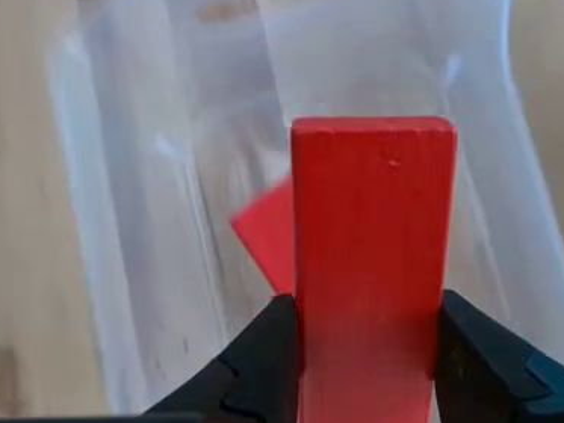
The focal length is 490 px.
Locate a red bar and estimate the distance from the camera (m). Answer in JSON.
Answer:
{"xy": [372, 283], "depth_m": 0.087}

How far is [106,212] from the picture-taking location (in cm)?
23.0

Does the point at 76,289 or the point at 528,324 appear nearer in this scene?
the point at 528,324

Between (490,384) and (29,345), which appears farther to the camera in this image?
(29,345)

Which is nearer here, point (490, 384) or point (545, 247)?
point (490, 384)

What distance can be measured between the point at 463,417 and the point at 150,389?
0.172 meters

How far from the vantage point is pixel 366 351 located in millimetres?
91

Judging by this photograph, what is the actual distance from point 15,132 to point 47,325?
0.095 metres

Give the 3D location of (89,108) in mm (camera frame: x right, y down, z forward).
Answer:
(-91, -49, 240)

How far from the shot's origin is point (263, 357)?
74 millimetres

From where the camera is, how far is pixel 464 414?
0.233 feet

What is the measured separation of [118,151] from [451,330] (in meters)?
0.190

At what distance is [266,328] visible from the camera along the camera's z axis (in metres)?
0.086

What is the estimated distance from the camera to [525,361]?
0.069 m

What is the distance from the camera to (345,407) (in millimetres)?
94

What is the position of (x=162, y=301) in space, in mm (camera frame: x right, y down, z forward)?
(-53, 40, 219)

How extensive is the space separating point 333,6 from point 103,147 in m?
0.125

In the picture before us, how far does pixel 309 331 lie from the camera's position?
91 mm
